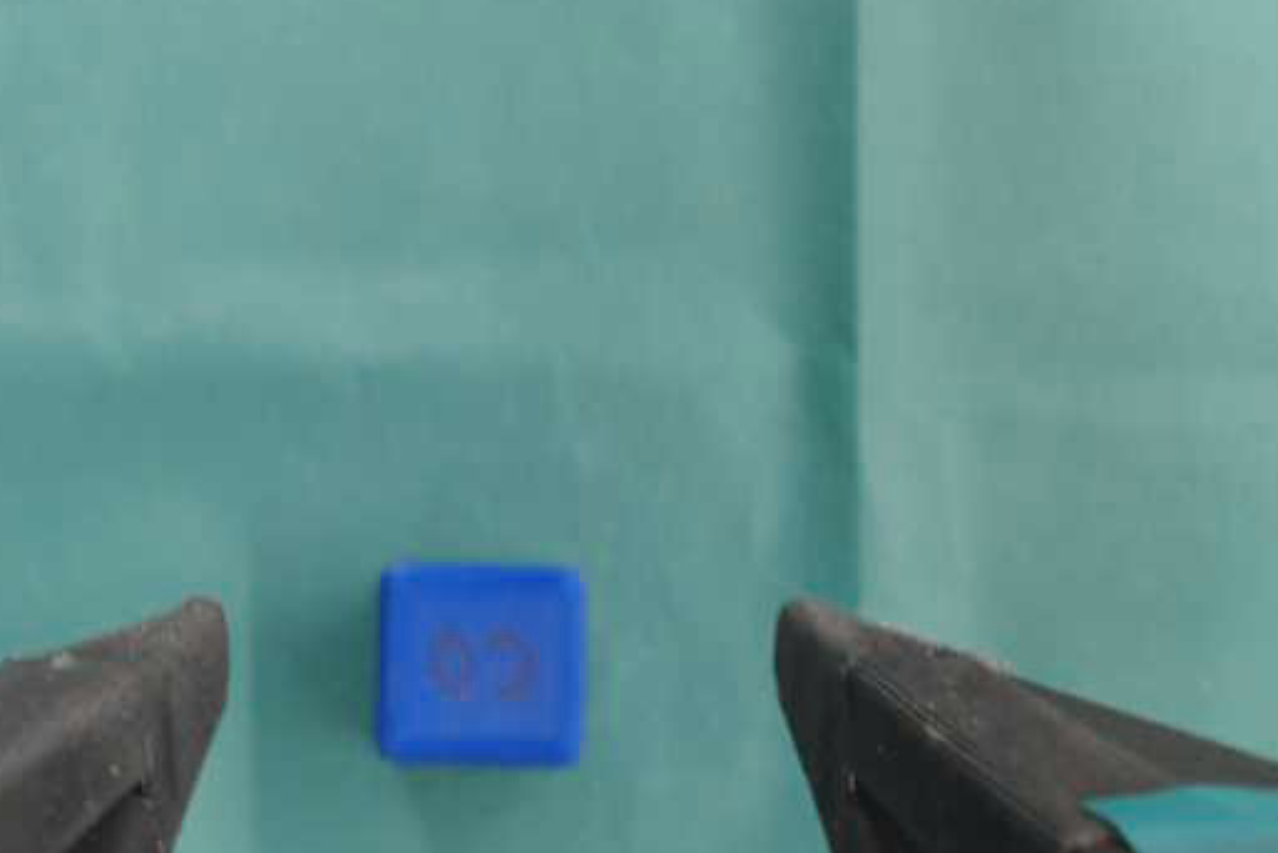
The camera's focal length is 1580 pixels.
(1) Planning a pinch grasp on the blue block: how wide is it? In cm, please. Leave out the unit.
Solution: 3.9
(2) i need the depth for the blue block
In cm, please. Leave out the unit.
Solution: 30.0
